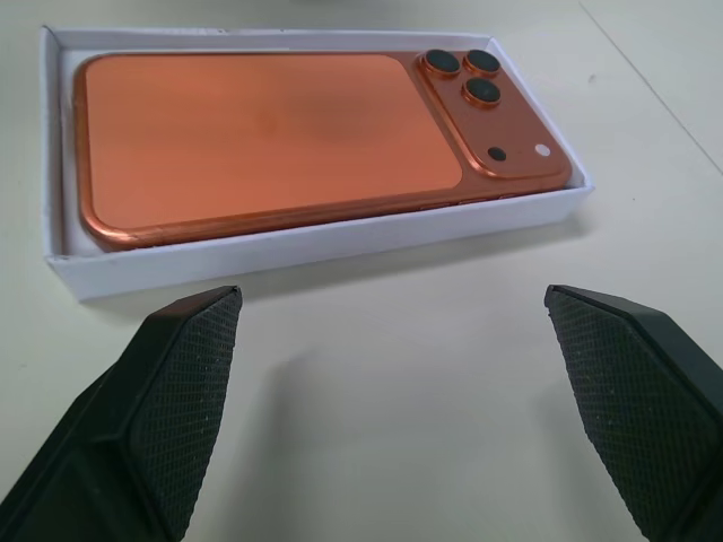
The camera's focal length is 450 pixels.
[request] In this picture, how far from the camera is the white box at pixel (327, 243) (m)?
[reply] About 0.136 m.
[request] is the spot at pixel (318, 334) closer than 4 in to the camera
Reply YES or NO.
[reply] NO.
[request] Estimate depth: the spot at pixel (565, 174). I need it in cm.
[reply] About 16.7 cm.
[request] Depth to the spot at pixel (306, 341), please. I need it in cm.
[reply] About 13.0 cm.
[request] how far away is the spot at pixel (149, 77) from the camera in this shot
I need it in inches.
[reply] About 5.6 in.
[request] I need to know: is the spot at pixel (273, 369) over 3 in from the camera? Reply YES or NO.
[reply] YES.
